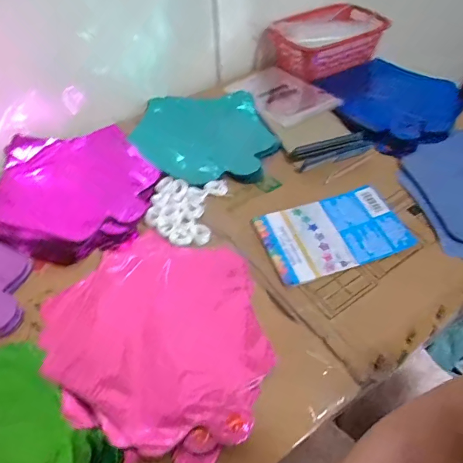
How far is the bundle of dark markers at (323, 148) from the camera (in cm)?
67.0
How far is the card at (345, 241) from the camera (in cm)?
57.0
